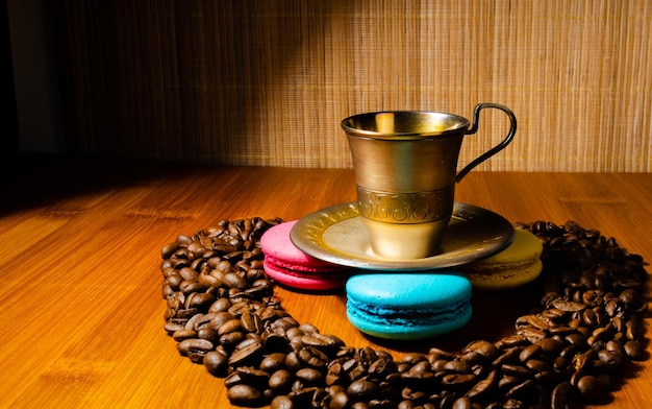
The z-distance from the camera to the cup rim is 453 mm.
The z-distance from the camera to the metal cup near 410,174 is 464 mm.
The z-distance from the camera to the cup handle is 469 mm.
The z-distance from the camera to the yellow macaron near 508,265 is 490 mm.
